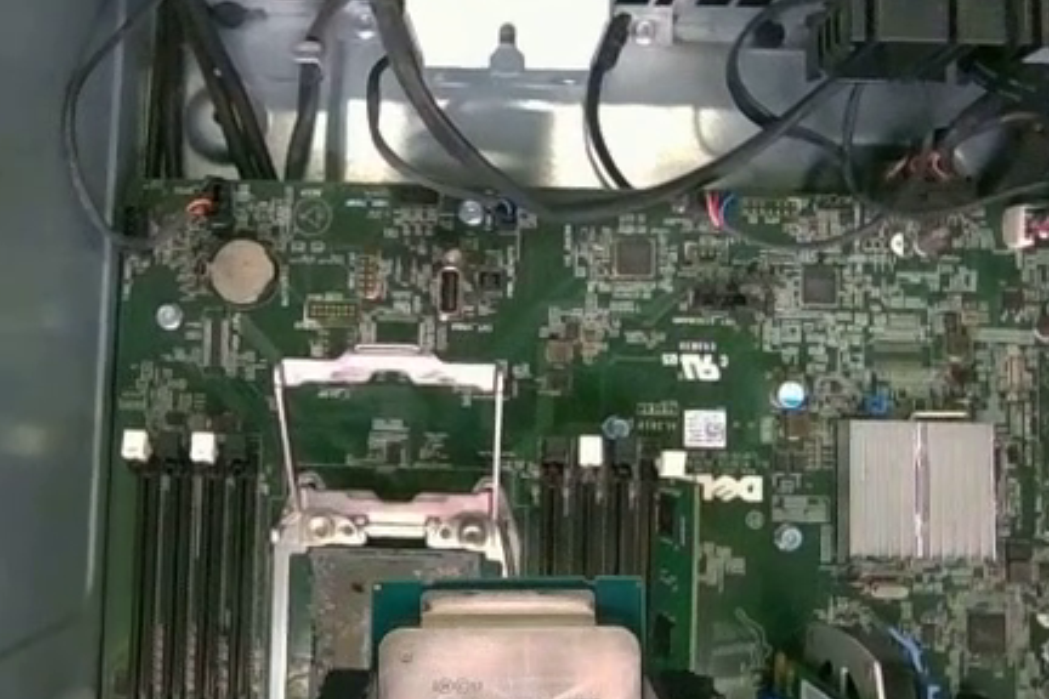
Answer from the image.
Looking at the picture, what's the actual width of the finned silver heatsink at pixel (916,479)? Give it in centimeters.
4.7 centimeters
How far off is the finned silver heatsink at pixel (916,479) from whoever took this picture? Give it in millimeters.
287 millimeters
